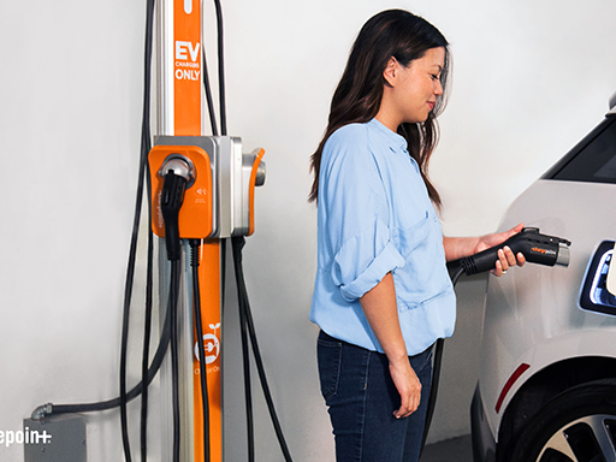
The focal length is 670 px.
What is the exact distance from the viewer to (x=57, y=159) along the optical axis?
218 centimetres

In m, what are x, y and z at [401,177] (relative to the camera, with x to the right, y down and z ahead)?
(0.20, -0.11, 1.41)

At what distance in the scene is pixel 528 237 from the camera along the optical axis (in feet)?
5.51

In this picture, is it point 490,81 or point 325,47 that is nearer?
point 325,47

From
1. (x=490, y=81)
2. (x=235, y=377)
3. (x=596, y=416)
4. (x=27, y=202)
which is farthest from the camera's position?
(x=490, y=81)

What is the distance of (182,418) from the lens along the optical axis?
178 centimetres

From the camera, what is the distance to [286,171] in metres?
2.64

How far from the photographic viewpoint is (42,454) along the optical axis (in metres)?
2.12

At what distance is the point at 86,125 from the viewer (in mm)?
2216

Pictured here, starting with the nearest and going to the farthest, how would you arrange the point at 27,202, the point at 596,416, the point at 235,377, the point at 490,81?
the point at 596,416 → the point at 27,202 → the point at 235,377 → the point at 490,81

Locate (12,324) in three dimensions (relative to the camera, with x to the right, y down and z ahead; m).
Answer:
(-0.89, 0.28, 2.12)

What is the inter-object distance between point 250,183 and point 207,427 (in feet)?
2.11

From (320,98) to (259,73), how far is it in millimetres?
292

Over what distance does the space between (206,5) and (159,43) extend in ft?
2.50

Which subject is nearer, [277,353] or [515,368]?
[515,368]

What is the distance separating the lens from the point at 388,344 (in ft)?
4.33

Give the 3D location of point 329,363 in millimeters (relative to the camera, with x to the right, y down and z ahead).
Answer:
(46, 283, 1435)

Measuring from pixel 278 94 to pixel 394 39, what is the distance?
1.18 m

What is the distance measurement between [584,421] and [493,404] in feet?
1.15

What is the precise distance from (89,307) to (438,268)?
1.29 metres

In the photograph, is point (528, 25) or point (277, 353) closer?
point (277, 353)

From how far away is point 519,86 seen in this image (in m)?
3.41

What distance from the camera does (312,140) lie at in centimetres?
269
